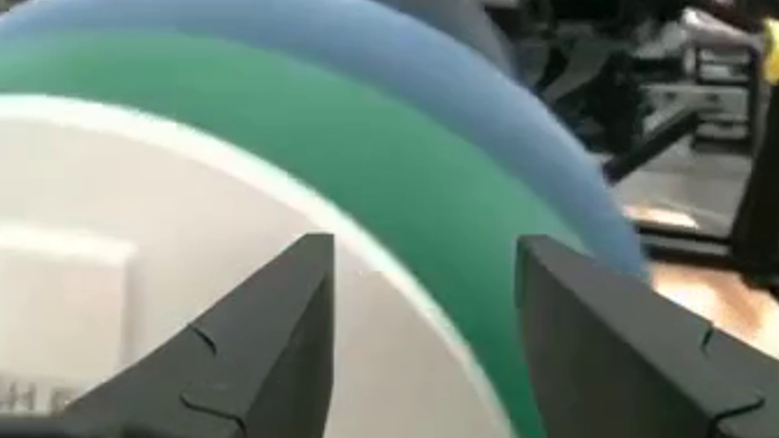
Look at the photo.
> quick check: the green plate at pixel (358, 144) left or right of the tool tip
Left
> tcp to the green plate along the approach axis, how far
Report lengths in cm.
3.6 centimeters
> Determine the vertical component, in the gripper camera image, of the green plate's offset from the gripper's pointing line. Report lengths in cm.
0.6 centimeters up
